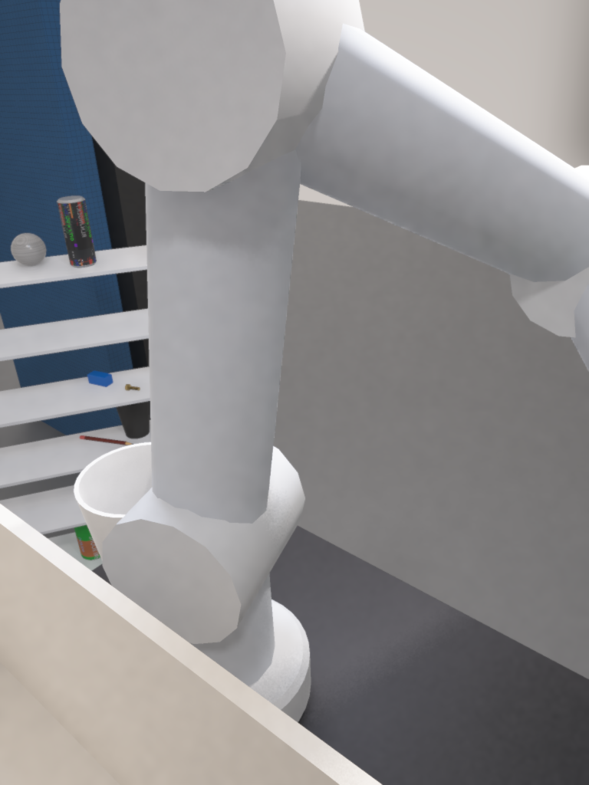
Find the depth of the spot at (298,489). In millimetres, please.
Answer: Around 373 millimetres.
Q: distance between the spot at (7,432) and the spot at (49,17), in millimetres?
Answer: Around 1337 millimetres, point to point.
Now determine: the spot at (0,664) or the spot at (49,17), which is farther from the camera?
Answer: Probably the spot at (49,17).
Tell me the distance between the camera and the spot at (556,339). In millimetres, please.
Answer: 2701 millimetres.
